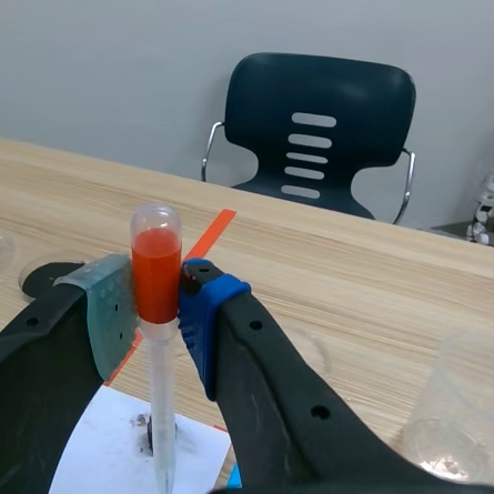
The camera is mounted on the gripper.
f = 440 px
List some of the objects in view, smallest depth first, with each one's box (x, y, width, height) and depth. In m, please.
- clear petri dish: [276, 317, 56, 64]; 0.410 m
- black round disc: [21, 261, 63, 38]; 0.481 m
- clear petri dish: [19, 249, 81, 52]; 0.487 m
- red tape strip: [104, 209, 132, 176]; 0.563 m
- dark blue chair: [202, 53, 213, 171]; 1.102 m

